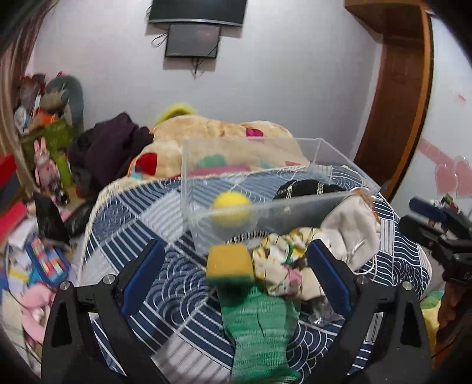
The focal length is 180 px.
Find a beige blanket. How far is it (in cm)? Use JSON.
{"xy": [259, 154], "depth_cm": 31.1}
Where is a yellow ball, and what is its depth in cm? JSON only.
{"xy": [228, 199], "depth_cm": 21.3}
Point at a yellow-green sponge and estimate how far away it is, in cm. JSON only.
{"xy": [230, 263], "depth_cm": 12.4}
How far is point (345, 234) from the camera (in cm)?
16.6
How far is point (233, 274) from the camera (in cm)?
11.9
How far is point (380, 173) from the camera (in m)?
1.642
